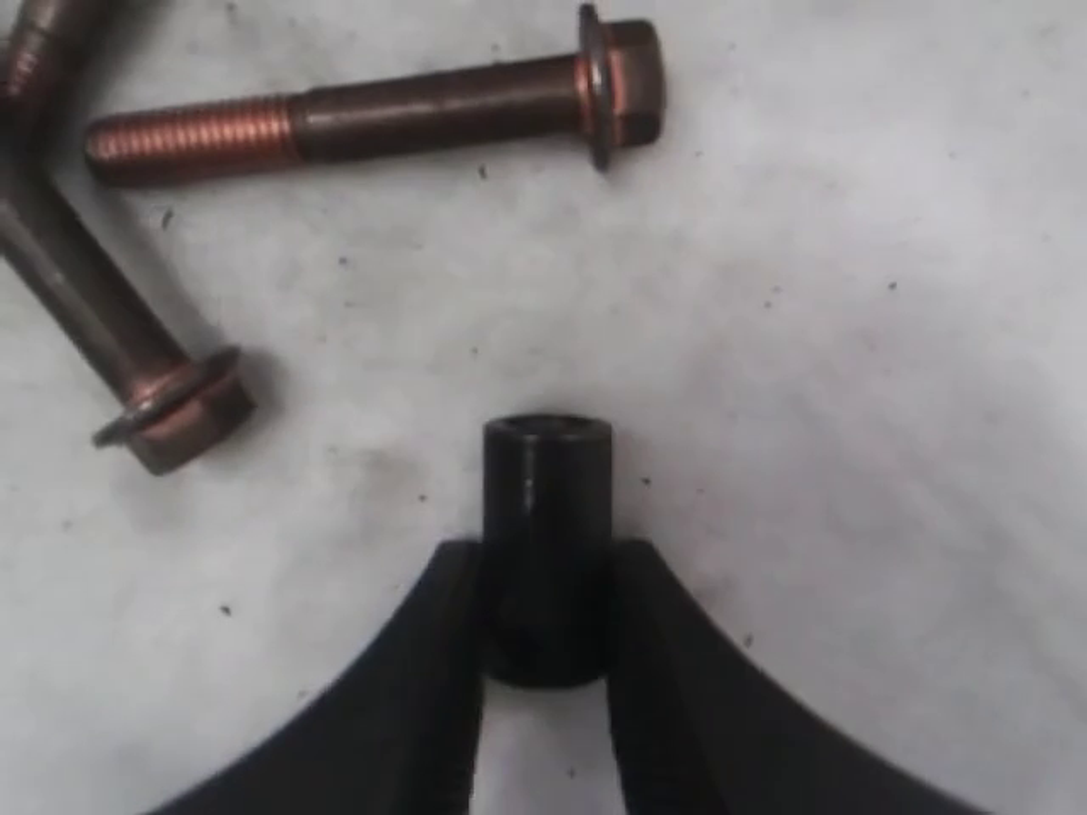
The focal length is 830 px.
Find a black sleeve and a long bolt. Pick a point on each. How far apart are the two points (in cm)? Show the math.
Black sleeve: at (546, 493), depth ≈ 10.8 cm
Long bolt: at (376, 111), depth ≈ 11.1 cm
Offset in the image plane ≈ 5.5 cm
Depth offset = 11.1 - 10.8 = 0.3 cm
Straight-line distance = √(offset in the image plane² + depth offset²) = √(5.5² + 0.3²) = 5.5 cm
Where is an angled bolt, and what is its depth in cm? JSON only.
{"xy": [111, 313], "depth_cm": 10.8}
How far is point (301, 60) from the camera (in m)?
0.12
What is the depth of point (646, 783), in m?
0.09
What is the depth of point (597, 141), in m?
0.11
